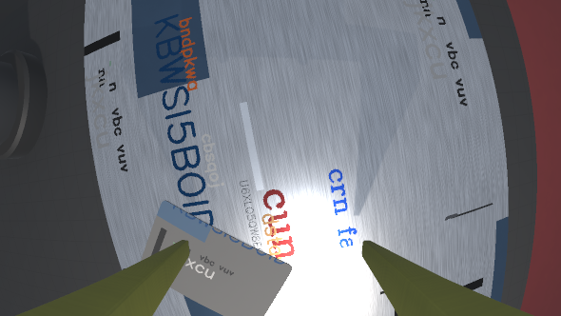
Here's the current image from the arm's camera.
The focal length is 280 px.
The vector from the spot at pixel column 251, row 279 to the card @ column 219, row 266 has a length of 0.8 inches.
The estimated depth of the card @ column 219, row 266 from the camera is 6.0 inches.
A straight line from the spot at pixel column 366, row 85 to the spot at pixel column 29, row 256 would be 11.9 inches long.
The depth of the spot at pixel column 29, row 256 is 6.5 inches.
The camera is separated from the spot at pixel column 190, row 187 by 6.0 inches.
